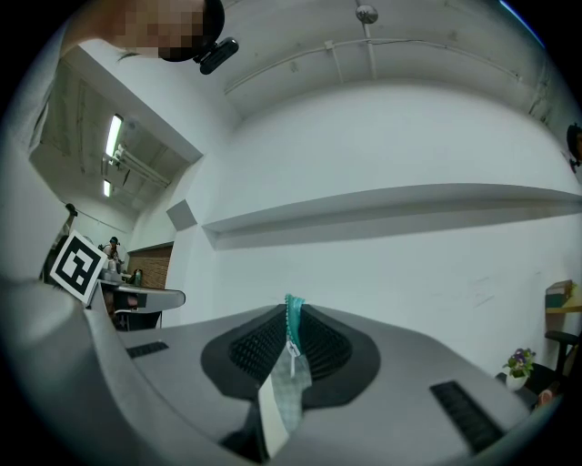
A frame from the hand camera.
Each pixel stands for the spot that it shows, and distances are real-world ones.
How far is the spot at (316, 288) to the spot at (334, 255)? about 185 millimetres
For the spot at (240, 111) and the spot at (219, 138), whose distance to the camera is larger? the spot at (240, 111)
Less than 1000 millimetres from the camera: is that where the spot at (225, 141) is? no
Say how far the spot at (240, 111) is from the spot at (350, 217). about 2063 millimetres
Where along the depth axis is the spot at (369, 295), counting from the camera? about 528 millimetres
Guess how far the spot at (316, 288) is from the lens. about 629 millimetres
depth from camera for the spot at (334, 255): about 652 millimetres
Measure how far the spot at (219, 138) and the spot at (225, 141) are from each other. about 88 millimetres
